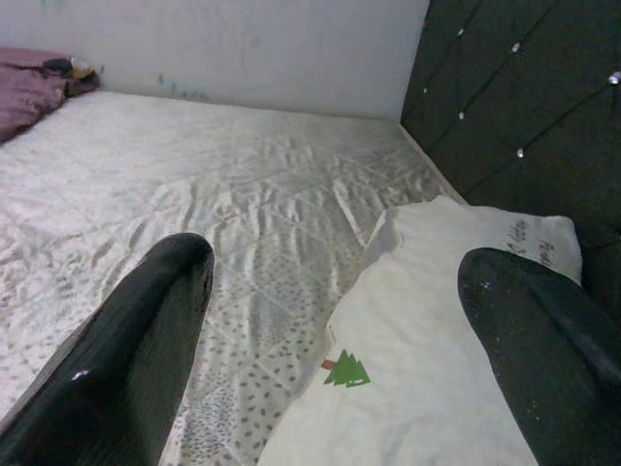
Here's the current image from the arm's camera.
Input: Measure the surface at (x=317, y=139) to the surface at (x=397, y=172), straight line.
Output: Around 26.8 cm, point to point.
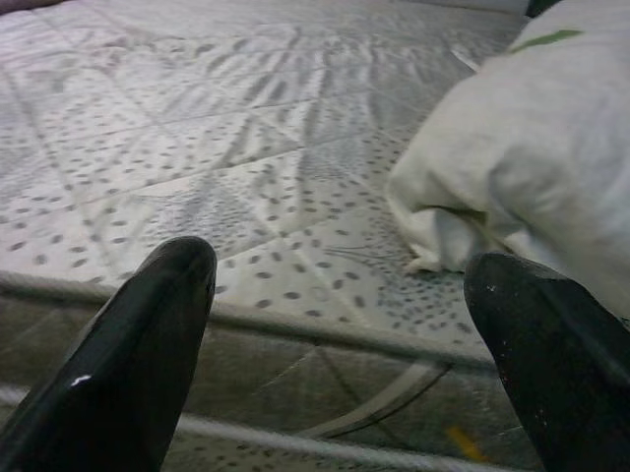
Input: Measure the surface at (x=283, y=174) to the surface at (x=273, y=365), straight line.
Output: Around 17.2 cm, point to point.
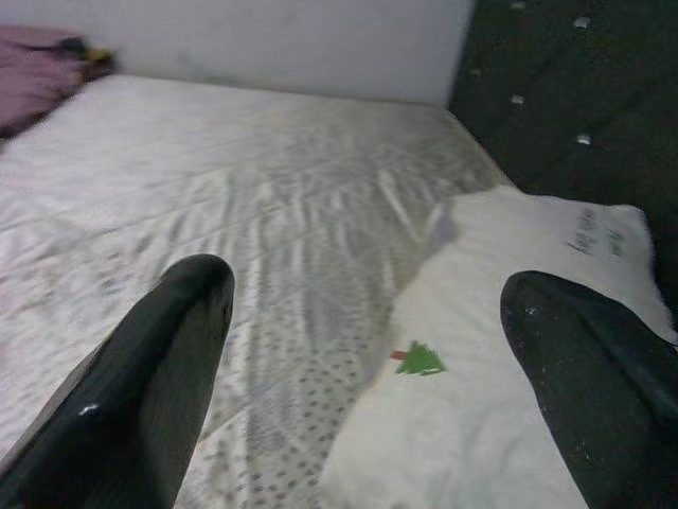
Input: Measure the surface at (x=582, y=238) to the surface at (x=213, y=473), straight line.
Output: Around 49.3 cm, point to point.
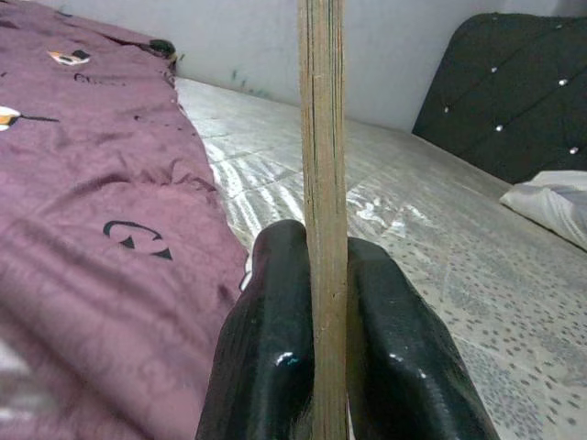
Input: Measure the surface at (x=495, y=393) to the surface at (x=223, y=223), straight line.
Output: Around 27.6 cm, point to point.
